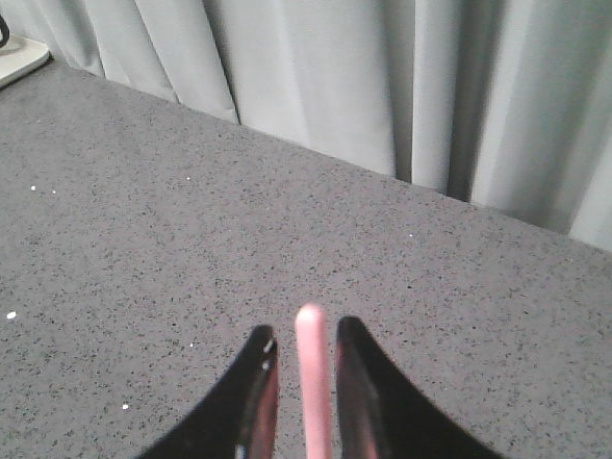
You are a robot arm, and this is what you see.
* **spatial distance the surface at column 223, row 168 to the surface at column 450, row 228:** 23.5 cm
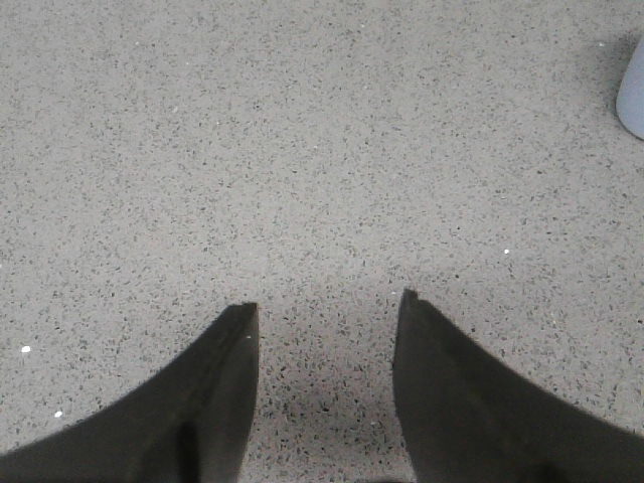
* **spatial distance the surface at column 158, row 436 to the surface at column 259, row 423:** 22.9 cm
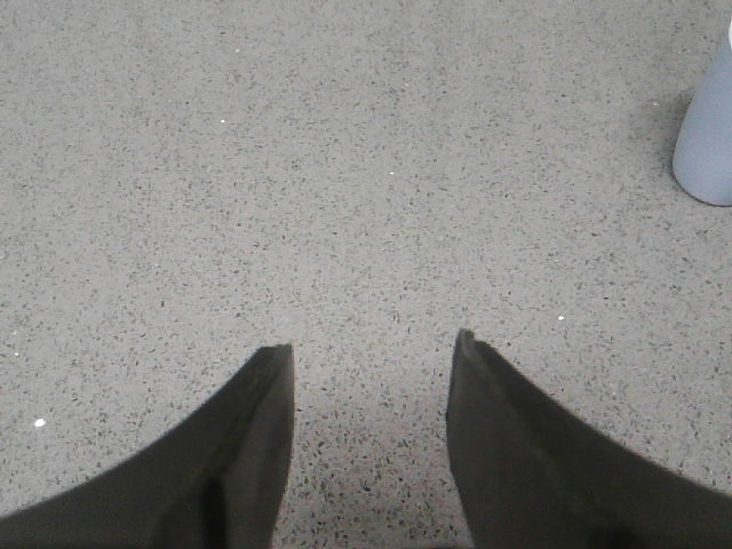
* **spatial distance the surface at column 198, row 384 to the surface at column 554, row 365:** 20.2 cm
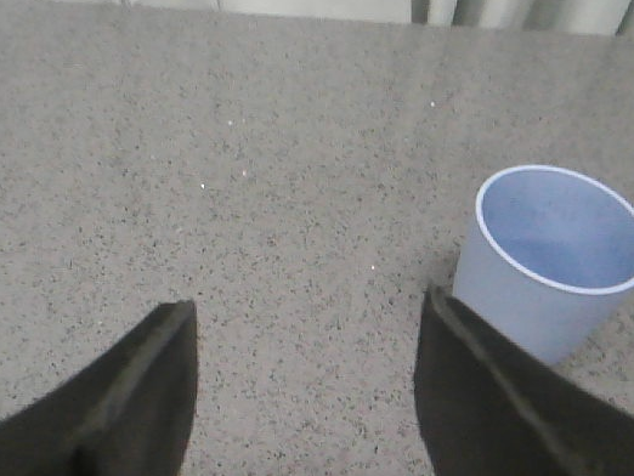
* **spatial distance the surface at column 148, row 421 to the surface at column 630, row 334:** 34.9 cm
